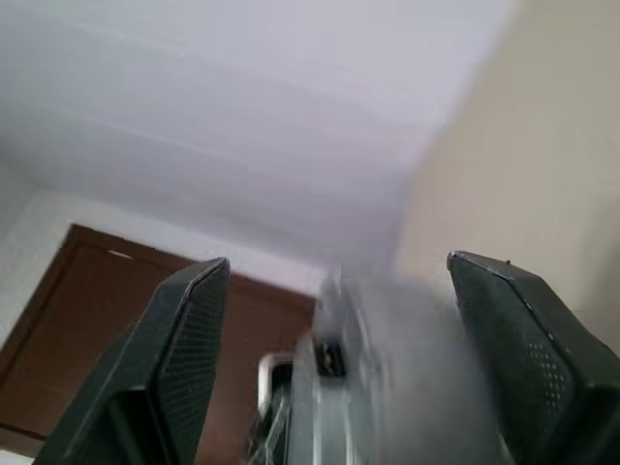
Along the viewing direction, how far away is the spot at (364,371)?
Answer: Somewhere near 8.4 centimeters.
Along the viewing direction, how far away is the spot at (498,331)?
Answer: Somewhere near 7.8 centimeters.
Along the viewing direction, how far away is the spot at (210,317)?
Answer: Somewhere near 8.6 centimeters.
Along the viewing direction, how far away is the spot at (187,394)?
Answer: Somewhere near 7.0 centimeters.
